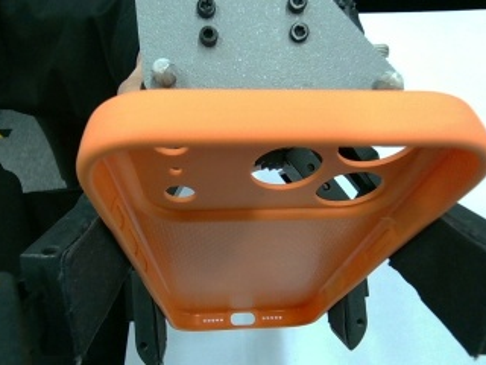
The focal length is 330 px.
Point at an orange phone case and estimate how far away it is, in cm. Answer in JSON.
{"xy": [249, 250], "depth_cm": 9.2}
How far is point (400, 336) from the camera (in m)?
0.220
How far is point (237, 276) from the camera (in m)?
0.114
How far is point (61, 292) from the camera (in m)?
0.063
